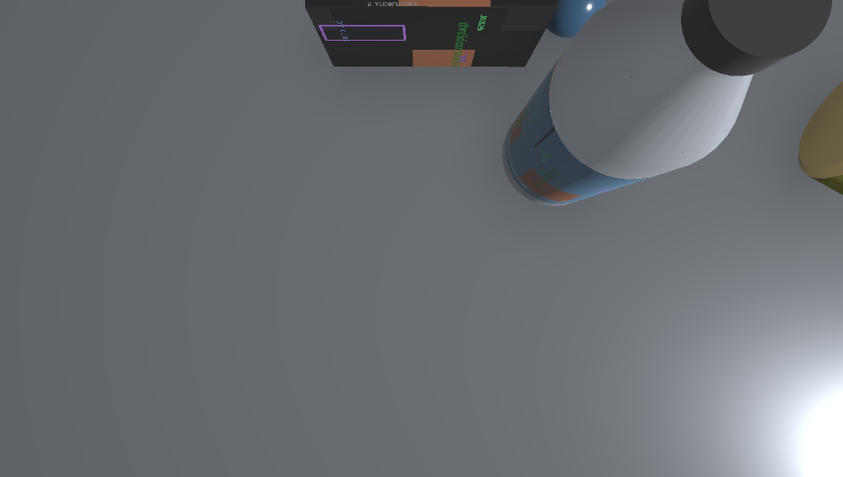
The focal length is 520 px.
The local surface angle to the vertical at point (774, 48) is 90°.
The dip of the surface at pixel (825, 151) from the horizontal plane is 90°.
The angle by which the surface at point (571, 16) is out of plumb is 40°.
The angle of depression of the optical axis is 89°.
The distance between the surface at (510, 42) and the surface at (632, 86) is 14.6 cm.
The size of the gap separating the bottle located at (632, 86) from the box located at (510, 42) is 2.7 cm.
